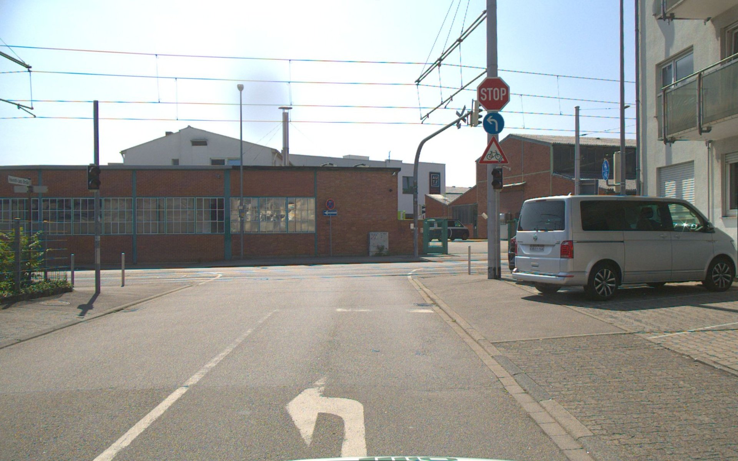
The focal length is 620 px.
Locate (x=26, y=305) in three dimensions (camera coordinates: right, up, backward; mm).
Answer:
(-6796, -1473, -12087)

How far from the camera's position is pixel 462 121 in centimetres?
3006

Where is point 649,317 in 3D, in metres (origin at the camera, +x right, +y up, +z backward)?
(4.13, -1.31, -9.37)

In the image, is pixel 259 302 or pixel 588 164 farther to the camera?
pixel 588 164

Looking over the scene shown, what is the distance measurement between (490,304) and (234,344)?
18.5 ft

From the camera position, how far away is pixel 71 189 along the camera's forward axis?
3464cm

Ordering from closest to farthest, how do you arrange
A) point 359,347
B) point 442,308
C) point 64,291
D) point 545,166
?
point 359,347 → point 442,308 → point 64,291 → point 545,166

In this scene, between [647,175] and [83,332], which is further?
[647,175]

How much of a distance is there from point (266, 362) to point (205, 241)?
2937cm

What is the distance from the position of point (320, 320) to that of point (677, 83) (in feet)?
31.9

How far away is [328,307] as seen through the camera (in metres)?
12.3

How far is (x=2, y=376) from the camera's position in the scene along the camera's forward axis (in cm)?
680

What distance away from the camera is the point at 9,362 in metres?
7.56

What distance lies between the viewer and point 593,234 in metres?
11.6

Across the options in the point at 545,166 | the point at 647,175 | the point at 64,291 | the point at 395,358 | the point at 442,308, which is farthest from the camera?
the point at 545,166

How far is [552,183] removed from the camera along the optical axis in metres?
48.5

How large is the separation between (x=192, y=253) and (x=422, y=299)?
24105mm

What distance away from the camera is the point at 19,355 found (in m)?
7.99

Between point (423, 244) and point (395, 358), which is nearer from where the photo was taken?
point (395, 358)

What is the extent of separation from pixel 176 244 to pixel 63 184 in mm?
6819

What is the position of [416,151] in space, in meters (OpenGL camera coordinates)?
(2.36, 4.10, -35.46)

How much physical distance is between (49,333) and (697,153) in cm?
1462

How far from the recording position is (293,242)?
119 ft
